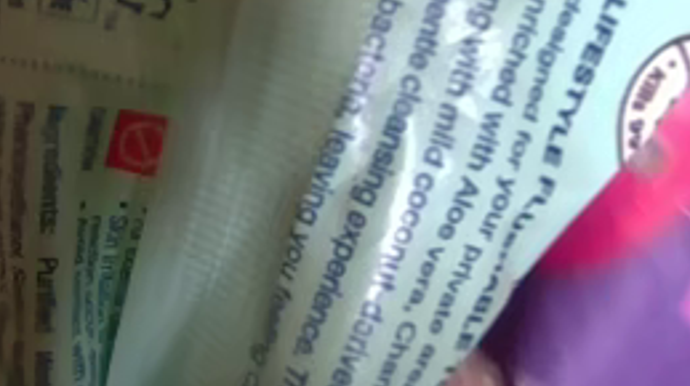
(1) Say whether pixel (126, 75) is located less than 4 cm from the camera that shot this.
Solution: Nope
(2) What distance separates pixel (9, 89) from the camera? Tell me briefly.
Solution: Relative to the camera, pixel (9, 89) sits at a depth of 6.9 cm.
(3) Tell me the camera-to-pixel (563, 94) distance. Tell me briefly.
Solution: The camera sees pixel (563, 94) at a depth of 7.0 cm.
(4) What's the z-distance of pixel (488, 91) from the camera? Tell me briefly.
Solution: Pixel (488, 91) is at a depth of 6.9 cm.
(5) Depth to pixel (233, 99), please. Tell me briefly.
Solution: Pixel (233, 99) lies at roughly 6.8 cm from the camera.
